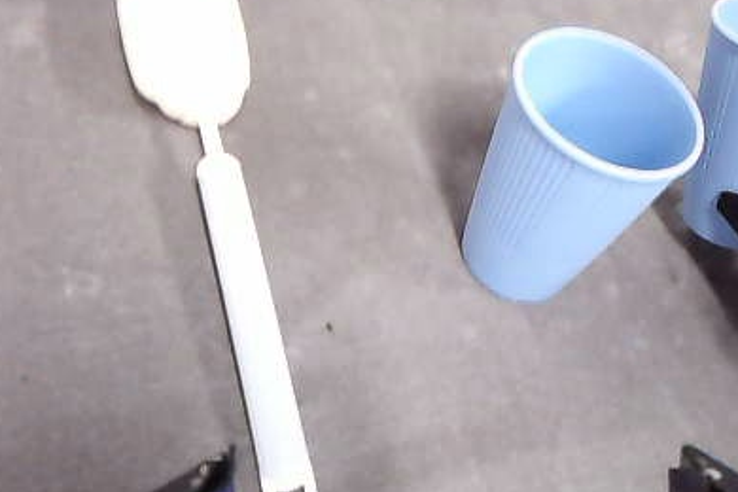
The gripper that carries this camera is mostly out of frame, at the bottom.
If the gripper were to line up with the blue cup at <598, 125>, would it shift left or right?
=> Right
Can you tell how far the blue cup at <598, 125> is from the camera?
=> 15.5 inches
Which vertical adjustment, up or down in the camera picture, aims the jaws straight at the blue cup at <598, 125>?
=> Up
